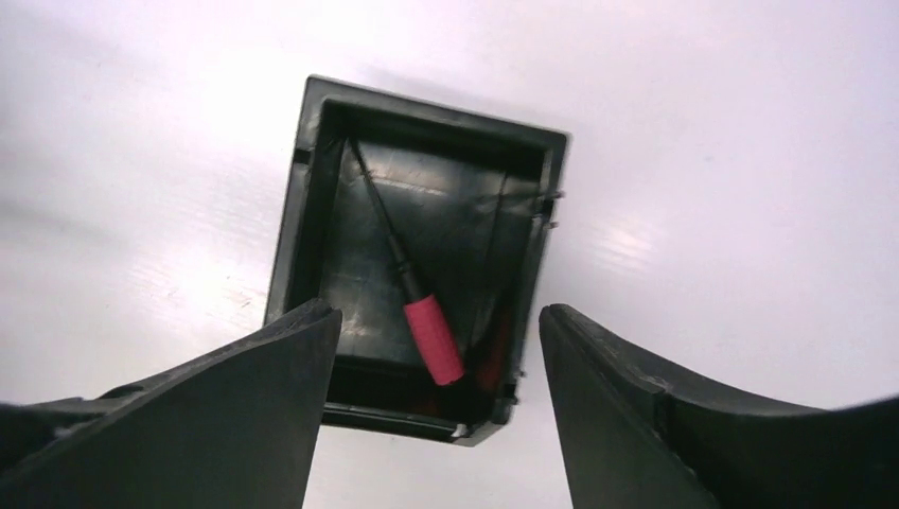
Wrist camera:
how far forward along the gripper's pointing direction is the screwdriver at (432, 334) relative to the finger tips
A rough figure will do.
The screwdriver at (432, 334): 4 cm.
